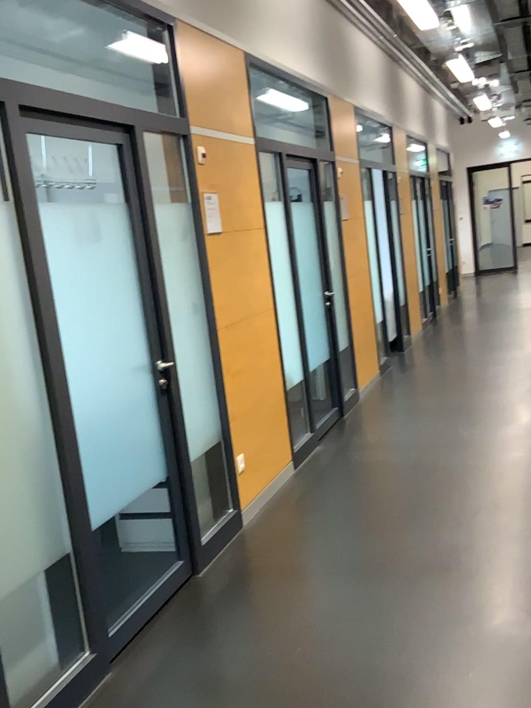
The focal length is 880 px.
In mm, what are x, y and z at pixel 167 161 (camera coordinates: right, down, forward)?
(-467, -915, 4244)

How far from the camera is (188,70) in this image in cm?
464

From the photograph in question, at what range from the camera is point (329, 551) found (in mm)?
4196

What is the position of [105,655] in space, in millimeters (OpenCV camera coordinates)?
(-601, 1132, 3282)

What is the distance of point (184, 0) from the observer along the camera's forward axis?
14.9 feet

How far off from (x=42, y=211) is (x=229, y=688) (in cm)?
178

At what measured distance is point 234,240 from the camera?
480 centimetres

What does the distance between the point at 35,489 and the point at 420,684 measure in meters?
1.46

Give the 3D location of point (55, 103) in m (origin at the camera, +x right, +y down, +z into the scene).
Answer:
(-0.76, -0.90, 3.22)

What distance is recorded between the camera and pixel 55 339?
3111mm

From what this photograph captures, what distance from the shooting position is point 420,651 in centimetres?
310

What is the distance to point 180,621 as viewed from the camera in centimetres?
359

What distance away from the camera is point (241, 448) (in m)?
4.80

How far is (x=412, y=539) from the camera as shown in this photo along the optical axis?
423 cm
